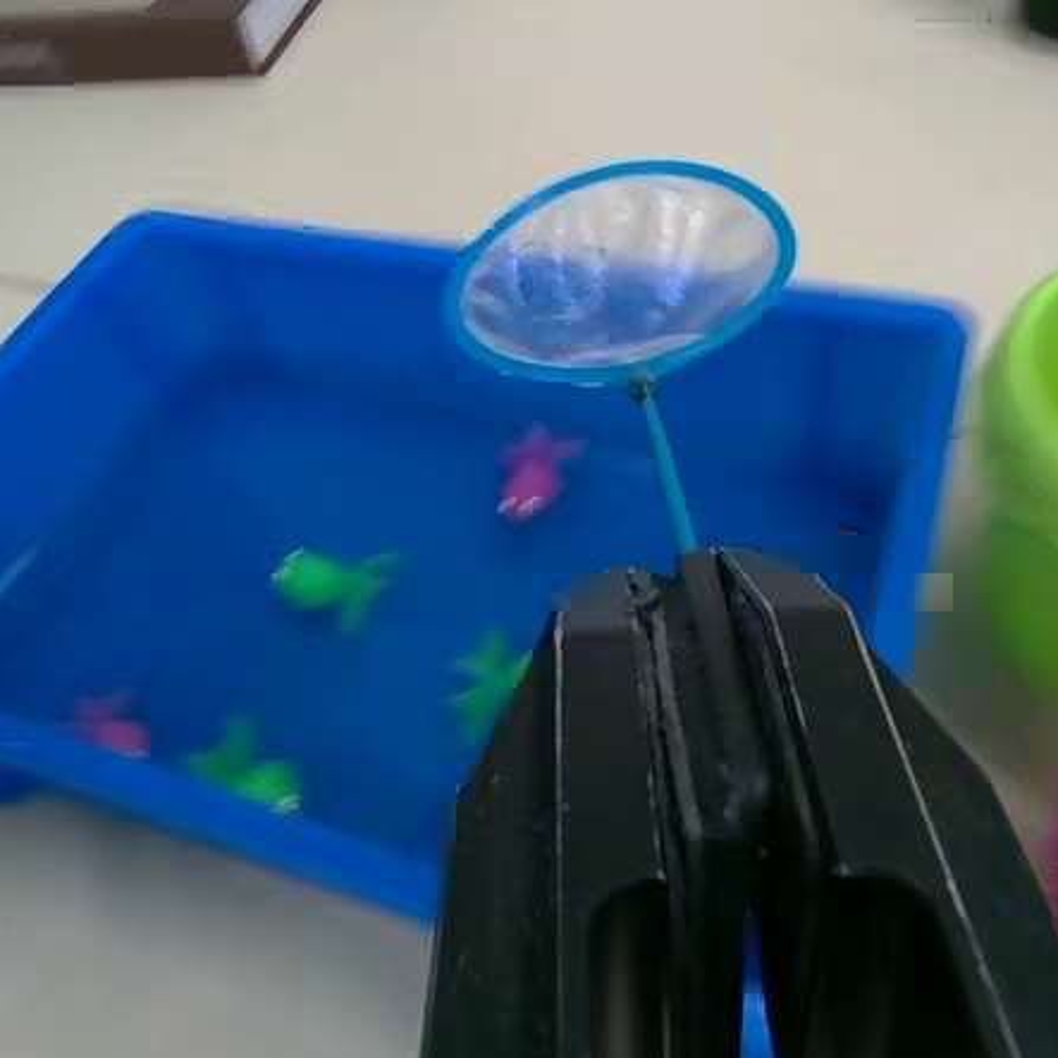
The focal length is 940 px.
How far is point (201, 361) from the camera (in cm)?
33.8
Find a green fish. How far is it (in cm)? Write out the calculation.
Pixel: (309, 579)
Edges: (291, 554), (378, 595)
Size in pixels = √((378 - 291)² + (595 - 554)²) = 96 px
Actual size ≈ 3.1 cm
Depth = focal length · actual size / size in pixels = 940 · 3.1 / 96 = 30.4 cm
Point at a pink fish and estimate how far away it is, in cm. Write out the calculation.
Pixel: (538, 454)
Edges: (509, 519), (551, 435)
Size in pixels = √((551 - 509)² + (519 - 435)²) = 94 px
Actual size ≈ 3.3 cm
Depth = focal length · actual size / size in pixels = 940 · 3.3 / 94 = 33.0 cm
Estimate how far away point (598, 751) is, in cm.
6.2
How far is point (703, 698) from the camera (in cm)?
6.9
